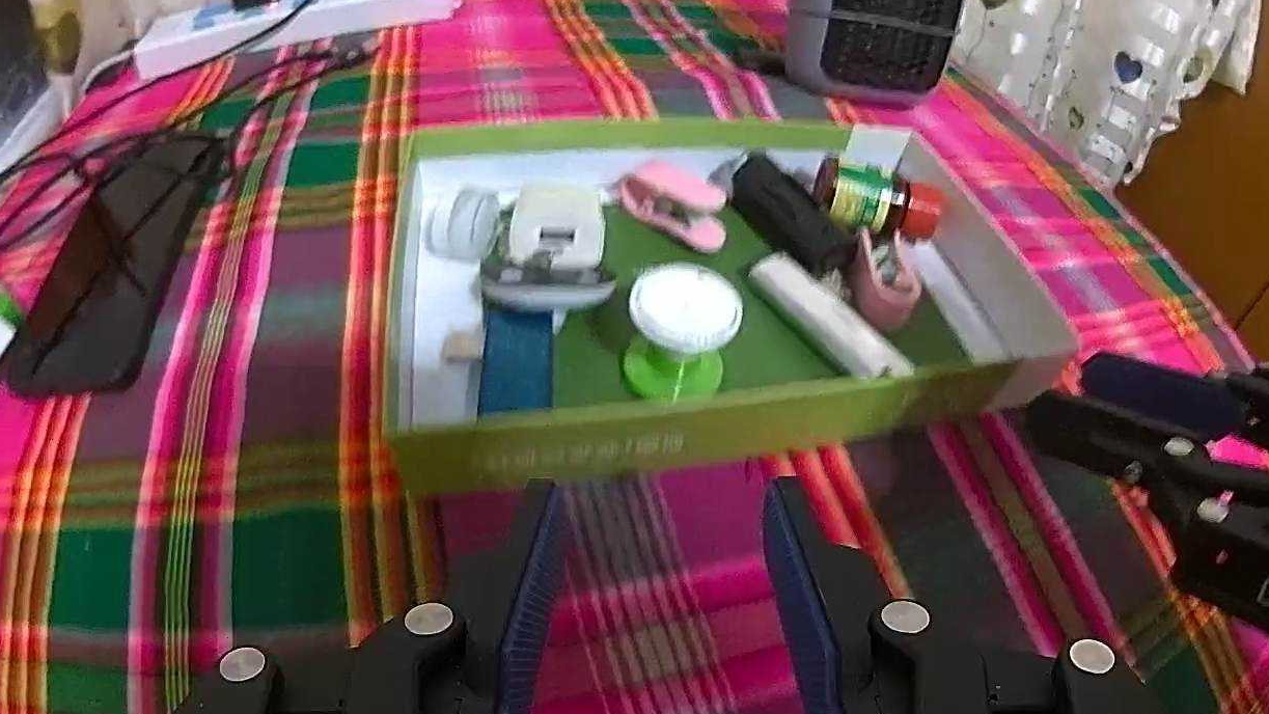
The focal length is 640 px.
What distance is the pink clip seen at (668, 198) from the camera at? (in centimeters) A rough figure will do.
25 cm
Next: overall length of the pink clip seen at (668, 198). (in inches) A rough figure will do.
2 in
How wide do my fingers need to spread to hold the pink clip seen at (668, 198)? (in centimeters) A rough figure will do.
3 cm
